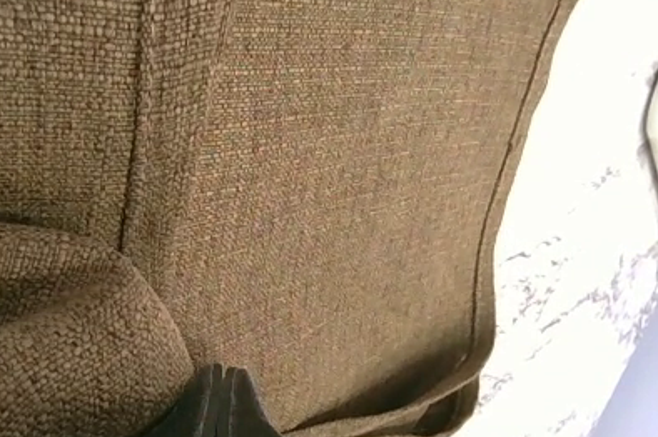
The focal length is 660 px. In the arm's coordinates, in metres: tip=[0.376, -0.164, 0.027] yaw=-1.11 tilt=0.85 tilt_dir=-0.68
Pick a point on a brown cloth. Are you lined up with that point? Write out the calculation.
Brown cloth: at (192, 129)
Spot straight below the gripper: (197, 365)
Error right in the image ~ 0.001 m
Error up in the image ~ 0.056 m
Image right, in the arm's axes = (cos(yaw), sin(yaw)) = (cos(-1.11), sin(-1.11)) = (0.445, -0.896)
Image up, in the arm's axes = (-sin(yaw), cos(yaw)) = (0.896, 0.445)
Move = error right * image right + error up * image up = 0.001 * (0.445, -0.896) + 0.056 * (0.896, 0.445) = (0.051, 0.024) m
New position = tip + move = (0.376, -0.164) + (0.051, 0.024) = (0.427, -0.140) m
Length of the move = sqrt(0.051**2 + 0.024**2) = 0.056 m
Lined up (within 0.02 m)? 0.056 >= 0.02, so no
